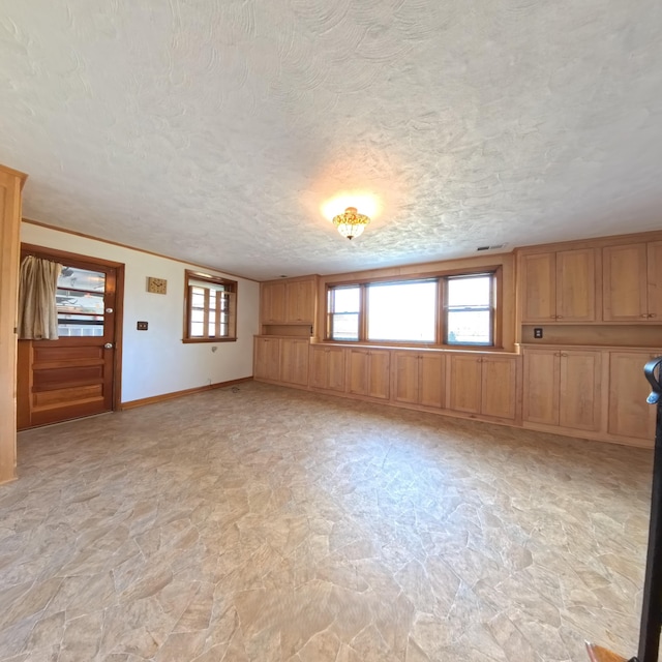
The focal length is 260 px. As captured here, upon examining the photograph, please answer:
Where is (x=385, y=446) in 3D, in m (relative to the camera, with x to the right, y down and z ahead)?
(0.59, 1.26, 2.81)

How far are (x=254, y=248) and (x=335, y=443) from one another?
2890mm

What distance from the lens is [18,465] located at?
2.25 m

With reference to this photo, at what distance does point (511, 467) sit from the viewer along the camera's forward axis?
2.40 metres

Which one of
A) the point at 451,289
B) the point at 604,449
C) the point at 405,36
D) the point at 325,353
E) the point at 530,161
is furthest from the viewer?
the point at 325,353

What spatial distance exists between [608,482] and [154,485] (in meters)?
3.74

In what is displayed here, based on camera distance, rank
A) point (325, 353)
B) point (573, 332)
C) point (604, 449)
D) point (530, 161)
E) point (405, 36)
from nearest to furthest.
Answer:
point (405, 36), point (530, 161), point (604, 449), point (573, 332), point (325, 353)

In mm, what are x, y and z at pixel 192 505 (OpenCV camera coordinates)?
(-970, 1224, 1802)

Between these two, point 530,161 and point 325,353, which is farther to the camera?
point 325,353

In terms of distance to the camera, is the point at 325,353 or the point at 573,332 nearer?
the point at 573,332

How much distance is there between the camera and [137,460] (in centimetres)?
238

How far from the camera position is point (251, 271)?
5.24 meters

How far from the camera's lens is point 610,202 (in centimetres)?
231

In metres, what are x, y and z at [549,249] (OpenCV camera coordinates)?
(2.84, -1.05, 3.33)

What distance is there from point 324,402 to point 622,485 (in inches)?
136

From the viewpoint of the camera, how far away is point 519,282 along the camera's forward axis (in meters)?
3.51

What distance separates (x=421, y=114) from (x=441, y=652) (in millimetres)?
2468

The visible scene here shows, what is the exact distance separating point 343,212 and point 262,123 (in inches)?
43.0

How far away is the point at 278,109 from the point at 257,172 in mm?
640

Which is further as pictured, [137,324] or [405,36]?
[137,324]

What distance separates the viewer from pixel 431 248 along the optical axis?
12.0 ft

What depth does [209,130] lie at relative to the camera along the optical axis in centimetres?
155

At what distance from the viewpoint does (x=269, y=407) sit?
414 centimetres
